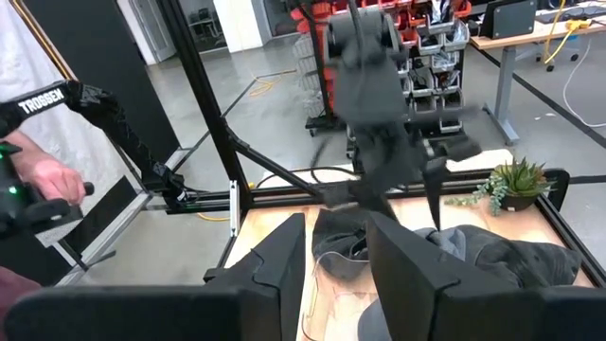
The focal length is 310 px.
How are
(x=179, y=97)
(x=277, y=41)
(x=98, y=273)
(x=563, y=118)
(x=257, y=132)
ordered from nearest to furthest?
(x=98, y=273), (x=563, y=118), (x=257, y=132), (x=179, y=97), (x=277, y=41)

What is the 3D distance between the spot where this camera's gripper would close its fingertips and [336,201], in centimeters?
26.7

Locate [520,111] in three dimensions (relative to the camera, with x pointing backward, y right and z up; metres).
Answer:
(-2.795, 2.001, 0.570)

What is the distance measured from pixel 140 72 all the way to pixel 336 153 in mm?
2082

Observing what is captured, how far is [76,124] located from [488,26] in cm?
308.2

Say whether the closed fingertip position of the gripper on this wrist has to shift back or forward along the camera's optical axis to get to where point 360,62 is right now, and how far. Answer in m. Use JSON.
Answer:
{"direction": "forward", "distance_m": 0.171}

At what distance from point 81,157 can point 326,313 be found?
8.073 feet

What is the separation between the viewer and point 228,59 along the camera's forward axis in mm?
6486

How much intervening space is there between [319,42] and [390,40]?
2710mm

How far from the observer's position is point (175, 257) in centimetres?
213.7

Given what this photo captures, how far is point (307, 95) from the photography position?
130.82 inches

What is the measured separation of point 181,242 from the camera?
2260 mm

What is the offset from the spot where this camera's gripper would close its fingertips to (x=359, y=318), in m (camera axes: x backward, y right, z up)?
(-0.453, 0.091, -0.252)

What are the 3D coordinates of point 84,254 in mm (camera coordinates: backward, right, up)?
(-2268, -1653, -613)

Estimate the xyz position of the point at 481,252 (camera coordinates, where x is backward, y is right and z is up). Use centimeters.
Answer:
(-58.1, 34.0, -15.3)

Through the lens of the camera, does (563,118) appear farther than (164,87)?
No

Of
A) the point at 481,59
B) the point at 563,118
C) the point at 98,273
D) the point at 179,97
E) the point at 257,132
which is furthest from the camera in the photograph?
the point at 179,97

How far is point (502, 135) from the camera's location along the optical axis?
2.507 meters

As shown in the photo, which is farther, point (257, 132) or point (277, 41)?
point (277, 41)

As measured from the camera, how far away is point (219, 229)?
2.290 m

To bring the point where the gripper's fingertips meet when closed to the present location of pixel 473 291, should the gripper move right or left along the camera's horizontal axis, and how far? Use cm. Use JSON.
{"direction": "right", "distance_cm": 2.1}

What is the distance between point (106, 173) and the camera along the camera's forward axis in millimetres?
2509

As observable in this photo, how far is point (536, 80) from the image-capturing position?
3.214 meters

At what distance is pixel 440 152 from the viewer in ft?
1.107

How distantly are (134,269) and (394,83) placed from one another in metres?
2.372

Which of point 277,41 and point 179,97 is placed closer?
point 179,97

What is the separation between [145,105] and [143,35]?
283.6cm
